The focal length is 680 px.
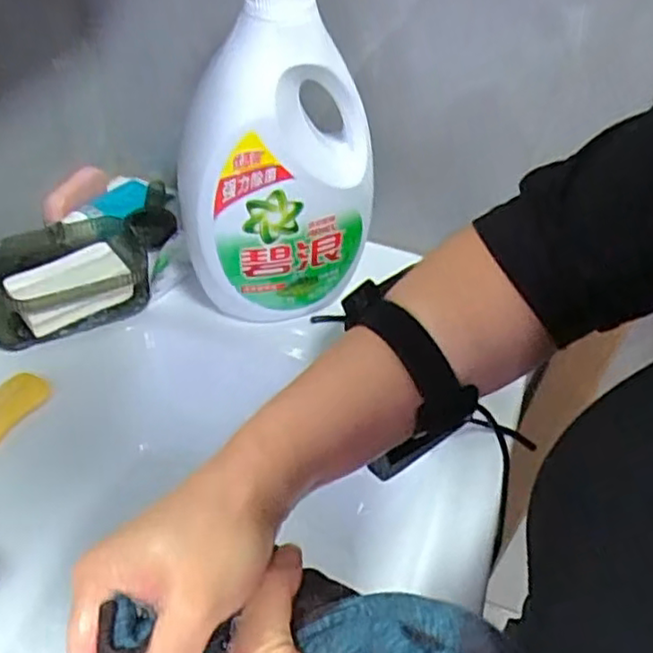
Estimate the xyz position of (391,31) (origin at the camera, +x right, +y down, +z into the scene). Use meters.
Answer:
(0.059, -0.264, 0.616)

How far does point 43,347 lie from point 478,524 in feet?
1.37

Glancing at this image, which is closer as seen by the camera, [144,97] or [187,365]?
[187,365]

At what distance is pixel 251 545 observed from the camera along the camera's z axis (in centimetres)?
29.4

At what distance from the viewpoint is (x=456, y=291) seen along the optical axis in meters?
0.35

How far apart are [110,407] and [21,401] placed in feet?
0.34

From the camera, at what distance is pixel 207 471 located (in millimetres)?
315

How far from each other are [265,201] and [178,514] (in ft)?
1.06

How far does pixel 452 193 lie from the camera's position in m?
0.77

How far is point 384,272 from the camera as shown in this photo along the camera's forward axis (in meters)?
0.75

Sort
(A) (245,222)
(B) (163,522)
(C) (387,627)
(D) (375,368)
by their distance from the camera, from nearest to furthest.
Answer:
(C) (387,627)
(B) (163,522)
(D) (375,368)
(A) (245,222)

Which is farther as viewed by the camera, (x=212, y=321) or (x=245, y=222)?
(x=212, y=321)

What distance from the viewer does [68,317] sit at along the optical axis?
2.034ft

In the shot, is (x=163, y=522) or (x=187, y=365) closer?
(x=163, y=522)

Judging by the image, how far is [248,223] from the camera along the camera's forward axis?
1.890 feet

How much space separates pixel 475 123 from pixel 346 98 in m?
0.24

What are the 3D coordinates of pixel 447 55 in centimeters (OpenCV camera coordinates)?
(12.0, -26.7, 67.7)

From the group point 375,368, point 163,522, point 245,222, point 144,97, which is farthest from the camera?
point 144,97

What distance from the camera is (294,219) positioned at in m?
0.58

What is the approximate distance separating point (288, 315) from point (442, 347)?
1.082 feet

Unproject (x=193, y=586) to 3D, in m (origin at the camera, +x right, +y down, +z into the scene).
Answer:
(-0.055, 0.107, 0.276)

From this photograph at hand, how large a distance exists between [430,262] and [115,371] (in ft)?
1.33

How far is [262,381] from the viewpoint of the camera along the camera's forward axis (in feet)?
2.21
